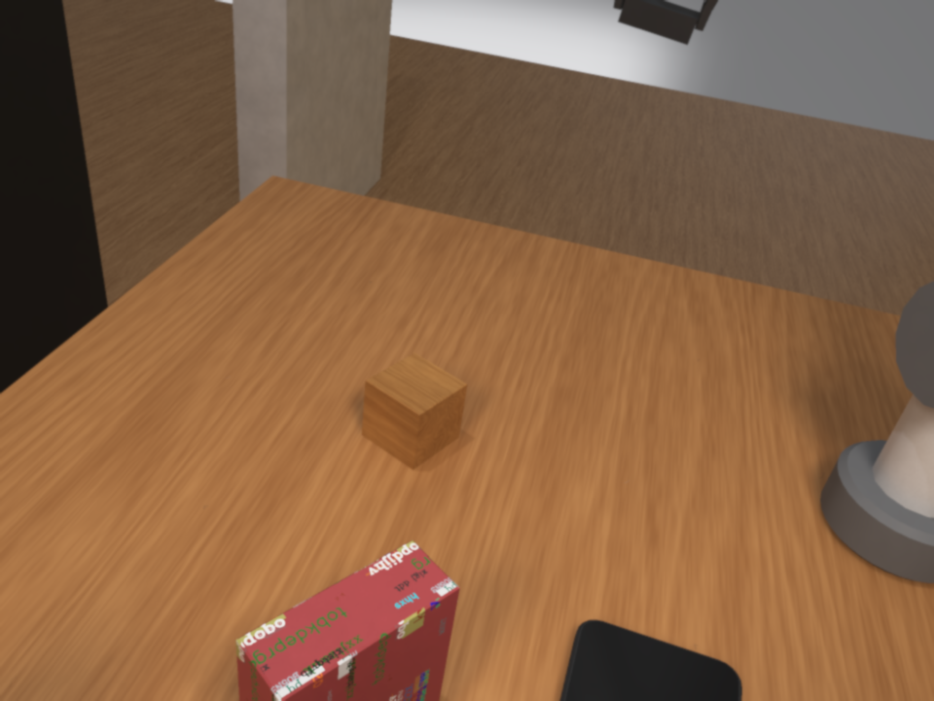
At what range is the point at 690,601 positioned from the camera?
1.357ft

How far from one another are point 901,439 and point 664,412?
14.8 cm

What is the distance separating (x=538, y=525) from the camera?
444 millimetres

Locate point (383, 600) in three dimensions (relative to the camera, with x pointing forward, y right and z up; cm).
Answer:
(27.9, -2.9, -8.6)

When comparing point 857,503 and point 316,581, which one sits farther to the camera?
point 857,503

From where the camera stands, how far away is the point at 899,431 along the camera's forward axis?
0.440 metres

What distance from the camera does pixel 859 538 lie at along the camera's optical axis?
1.468 feet

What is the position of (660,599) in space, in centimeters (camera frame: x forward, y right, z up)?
(41.2, 9.9, -12.7)

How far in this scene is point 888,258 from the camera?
112.83 inches

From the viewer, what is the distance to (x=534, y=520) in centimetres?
44.6

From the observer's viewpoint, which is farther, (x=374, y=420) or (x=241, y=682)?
(x=374, y=420)

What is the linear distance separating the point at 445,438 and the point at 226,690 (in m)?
0.188

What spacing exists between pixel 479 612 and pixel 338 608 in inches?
5.27

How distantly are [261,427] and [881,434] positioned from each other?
41.4 cm

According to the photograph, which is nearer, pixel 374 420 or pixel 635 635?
pixel 635 635

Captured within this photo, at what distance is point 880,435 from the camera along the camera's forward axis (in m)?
0.552

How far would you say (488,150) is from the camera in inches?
127.87
